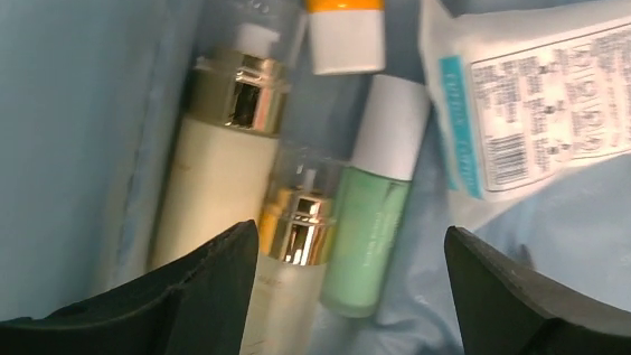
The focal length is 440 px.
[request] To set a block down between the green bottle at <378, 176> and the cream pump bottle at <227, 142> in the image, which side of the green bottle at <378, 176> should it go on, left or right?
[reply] left
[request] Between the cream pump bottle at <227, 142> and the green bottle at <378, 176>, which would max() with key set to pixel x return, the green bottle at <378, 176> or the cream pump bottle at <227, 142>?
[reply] the green bottle
